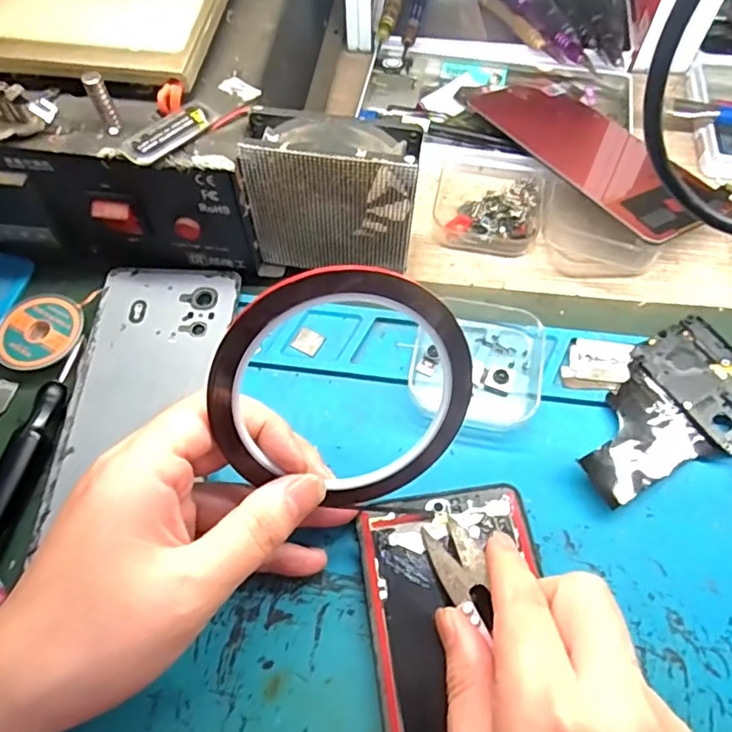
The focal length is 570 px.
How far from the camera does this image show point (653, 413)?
0.910ft

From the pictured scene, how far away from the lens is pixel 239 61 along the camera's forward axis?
28.3cm

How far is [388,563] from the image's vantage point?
24.6cm

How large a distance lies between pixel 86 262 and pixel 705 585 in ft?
1.136

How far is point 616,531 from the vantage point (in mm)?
257

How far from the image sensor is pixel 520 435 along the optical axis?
0.278m

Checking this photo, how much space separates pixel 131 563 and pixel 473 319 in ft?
0.662

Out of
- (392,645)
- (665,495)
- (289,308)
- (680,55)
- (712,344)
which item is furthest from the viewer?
(680,55)

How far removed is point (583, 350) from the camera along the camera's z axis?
29.6 cm

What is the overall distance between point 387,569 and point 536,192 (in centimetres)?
23.0

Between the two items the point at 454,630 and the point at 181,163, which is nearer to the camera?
the point at 454,630

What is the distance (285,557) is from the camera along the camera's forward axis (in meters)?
0.241

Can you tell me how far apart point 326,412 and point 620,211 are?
18.9 centimetres

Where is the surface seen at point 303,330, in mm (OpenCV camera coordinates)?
(-33, -19, 305)

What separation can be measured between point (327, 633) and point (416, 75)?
361 mm

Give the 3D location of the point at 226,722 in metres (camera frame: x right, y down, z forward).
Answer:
(-0.055, 0.140, 0.225)

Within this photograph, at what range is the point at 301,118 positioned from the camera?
0.848 feet

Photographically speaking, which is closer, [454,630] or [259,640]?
[454,630]

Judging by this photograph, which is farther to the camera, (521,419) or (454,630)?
(521,419)

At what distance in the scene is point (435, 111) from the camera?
0.386 meters

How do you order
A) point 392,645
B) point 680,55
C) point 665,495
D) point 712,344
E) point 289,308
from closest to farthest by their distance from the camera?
point 289,308 < point 392,645 < point 665,495 < point 712,344 < point 680,55

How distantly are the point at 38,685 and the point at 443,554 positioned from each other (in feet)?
0.493

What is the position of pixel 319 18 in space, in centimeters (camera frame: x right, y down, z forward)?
(-3.2, -23.7, 38.9)
